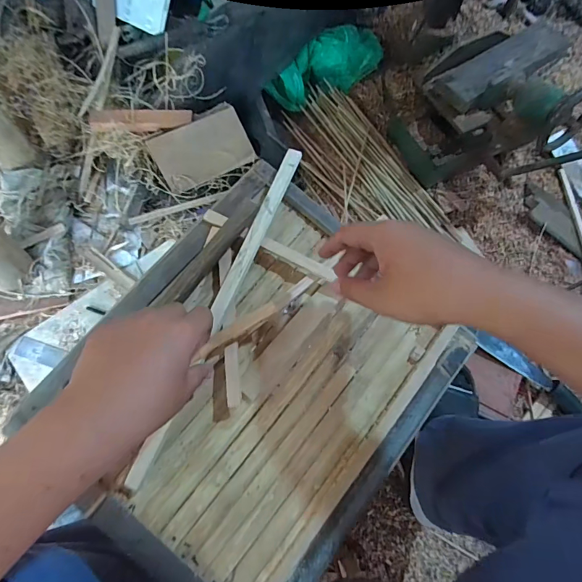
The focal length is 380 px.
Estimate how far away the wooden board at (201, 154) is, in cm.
82.9
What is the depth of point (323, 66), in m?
0.850
